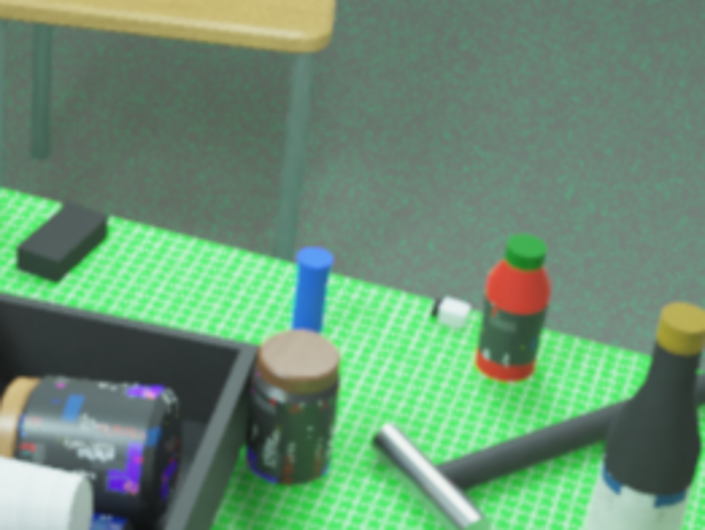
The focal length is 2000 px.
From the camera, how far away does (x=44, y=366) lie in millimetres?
1425

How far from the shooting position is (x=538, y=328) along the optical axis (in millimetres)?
1491

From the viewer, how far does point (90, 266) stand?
1.58m

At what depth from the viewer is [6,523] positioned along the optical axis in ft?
3.87

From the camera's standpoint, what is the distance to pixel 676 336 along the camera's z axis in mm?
1187

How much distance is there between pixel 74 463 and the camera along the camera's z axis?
126.0 cm

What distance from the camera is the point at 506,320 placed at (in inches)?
58.24

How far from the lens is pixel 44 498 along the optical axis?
1181mm
